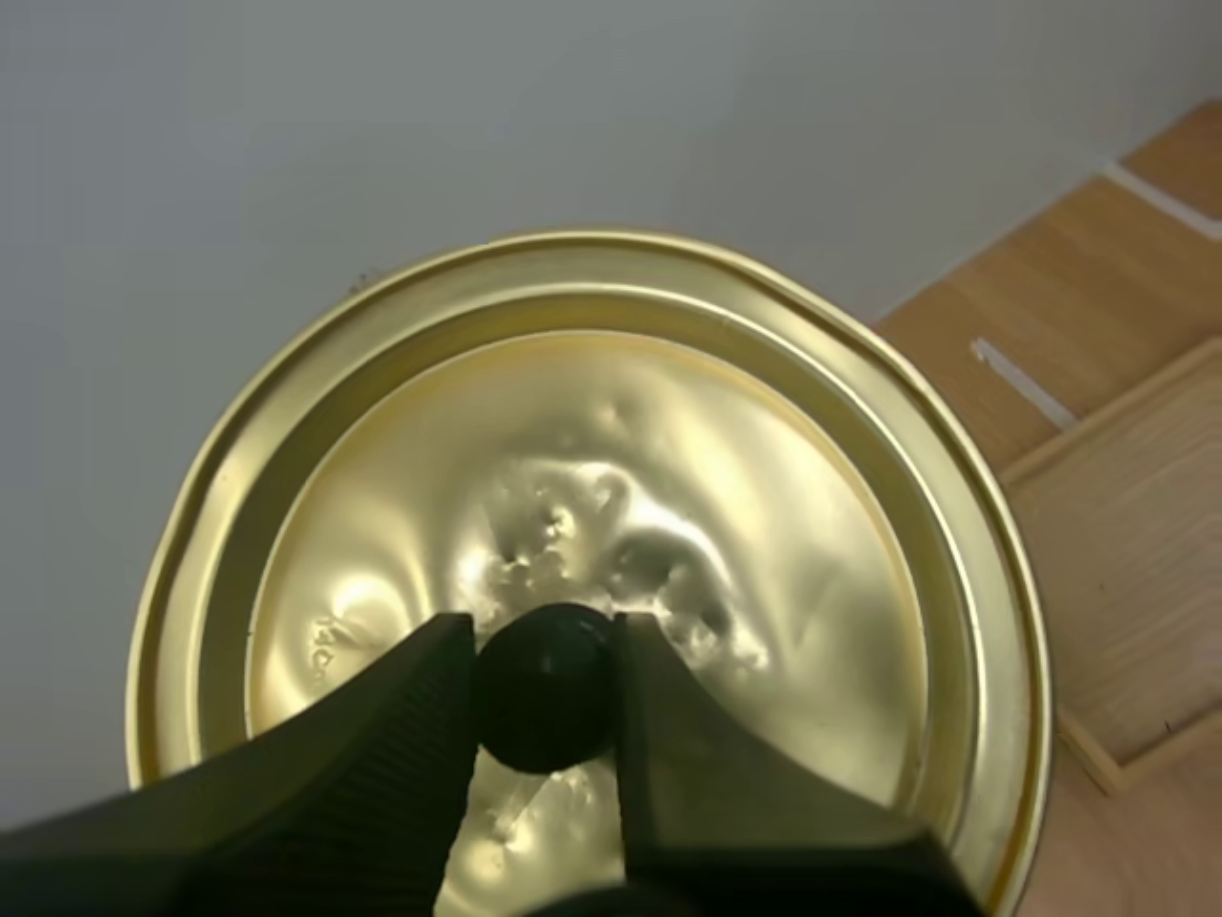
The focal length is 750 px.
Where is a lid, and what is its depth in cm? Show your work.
Location: (613, 421)
Edge pixels: (188, 479), (1035, 604)
Apparent span = sqrt((1035 - 188)**2 + (604 - 479)**2) = 856 px
True span ~ 15.7 cm
Distance = focal length * true span / apparent span = 750 * 15.7 / 856 = 13.8 cm
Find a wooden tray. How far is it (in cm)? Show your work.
Location: (1117, 501)
Edge pixels: (1112, 404), (1112, 791)
Apparent span = 791 - 404 = 387 px
True span ~ 21.3 cm
Distance = focal length * true span / apparent span = 750 * 21.3 / 387 = 41.3 cm
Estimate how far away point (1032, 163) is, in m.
0.49
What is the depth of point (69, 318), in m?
0.27
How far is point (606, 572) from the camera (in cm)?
14.1
